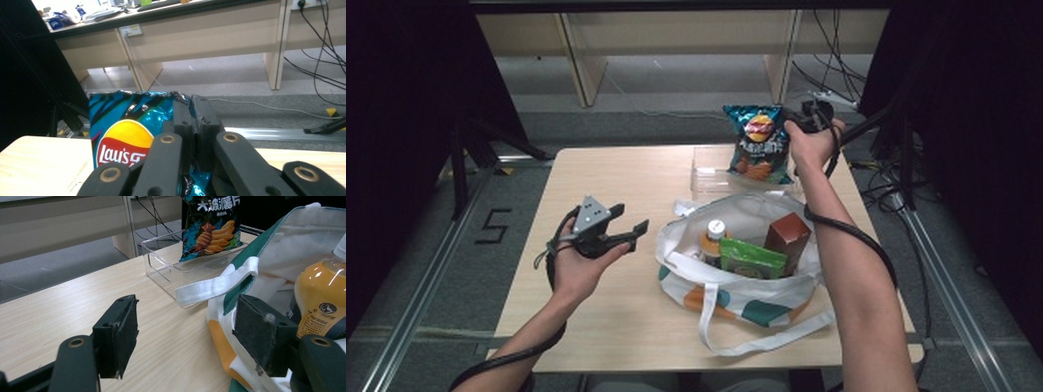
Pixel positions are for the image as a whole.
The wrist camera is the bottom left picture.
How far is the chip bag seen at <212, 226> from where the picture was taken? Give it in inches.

14.6 in

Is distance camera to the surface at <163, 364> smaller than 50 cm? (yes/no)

yes

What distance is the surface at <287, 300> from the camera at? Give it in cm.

32.7 cm

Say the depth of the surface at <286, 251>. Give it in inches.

11.5 in

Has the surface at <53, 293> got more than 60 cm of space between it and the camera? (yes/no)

no

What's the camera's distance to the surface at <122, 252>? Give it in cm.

201.3 cm

